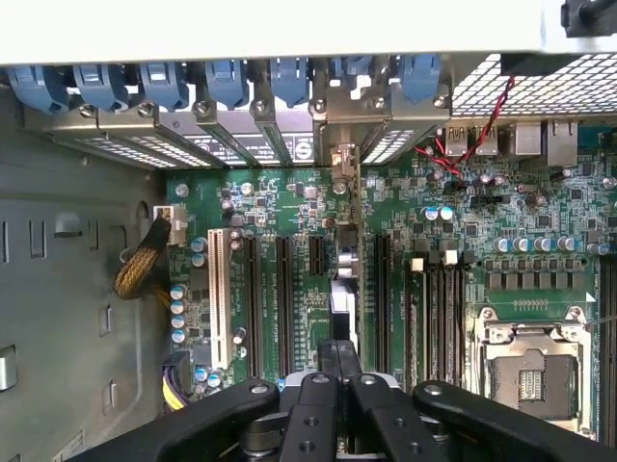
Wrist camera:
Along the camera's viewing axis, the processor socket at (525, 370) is 23.9 centimetres out.
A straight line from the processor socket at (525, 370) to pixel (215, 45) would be 25.5 centimetres long.
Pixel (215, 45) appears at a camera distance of 8.8 centimetres.
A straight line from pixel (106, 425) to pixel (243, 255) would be 11.2 centimetres long.
